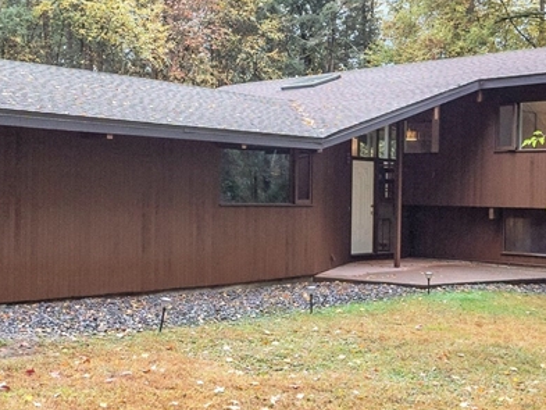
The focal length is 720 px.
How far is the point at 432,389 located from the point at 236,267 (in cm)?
569

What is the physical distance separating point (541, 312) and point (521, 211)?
3.93 m

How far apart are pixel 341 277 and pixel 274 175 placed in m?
1.94

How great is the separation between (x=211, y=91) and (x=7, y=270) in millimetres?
6099

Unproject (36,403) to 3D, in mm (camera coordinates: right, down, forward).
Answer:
(-1462, 1224, 4453)

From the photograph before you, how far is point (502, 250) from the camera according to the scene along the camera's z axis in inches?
522

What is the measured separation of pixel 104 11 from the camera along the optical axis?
22.3m

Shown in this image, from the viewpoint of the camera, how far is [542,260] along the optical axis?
41.7 feet

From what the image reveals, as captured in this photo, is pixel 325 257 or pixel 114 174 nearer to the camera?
pixel 114 174

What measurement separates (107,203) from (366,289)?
398cm

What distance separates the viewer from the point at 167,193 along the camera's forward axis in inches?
394

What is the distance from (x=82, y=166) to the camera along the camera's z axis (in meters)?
9.09

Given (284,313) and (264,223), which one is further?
(264,223)

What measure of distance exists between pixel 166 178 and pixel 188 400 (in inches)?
217

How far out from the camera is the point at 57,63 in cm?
2431

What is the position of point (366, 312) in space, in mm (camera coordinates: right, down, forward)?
(1108, 1272, 8683)

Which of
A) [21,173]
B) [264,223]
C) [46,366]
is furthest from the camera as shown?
[264,223]

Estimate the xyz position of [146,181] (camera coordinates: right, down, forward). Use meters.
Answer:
(-1.72, -0.33, 9.74)

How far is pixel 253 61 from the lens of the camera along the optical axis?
85.8 feet

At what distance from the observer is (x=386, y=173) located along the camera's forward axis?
13.8m

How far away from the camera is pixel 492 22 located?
2106 cm

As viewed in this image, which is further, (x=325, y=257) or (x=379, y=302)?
(x=325, y=257)

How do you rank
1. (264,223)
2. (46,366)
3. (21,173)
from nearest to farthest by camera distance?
1. (46,366)
2. (21,173)
3. (264,223)
